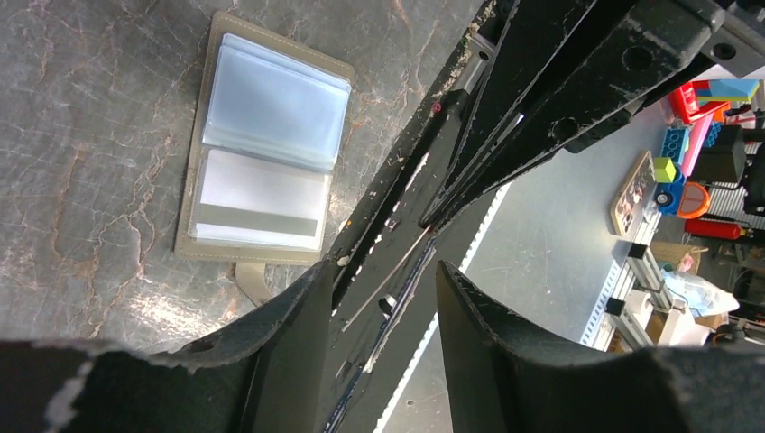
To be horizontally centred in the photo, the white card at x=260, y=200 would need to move right.
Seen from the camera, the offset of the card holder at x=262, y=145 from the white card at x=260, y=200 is 3 mm right, 37 mm up and 7 mm back.
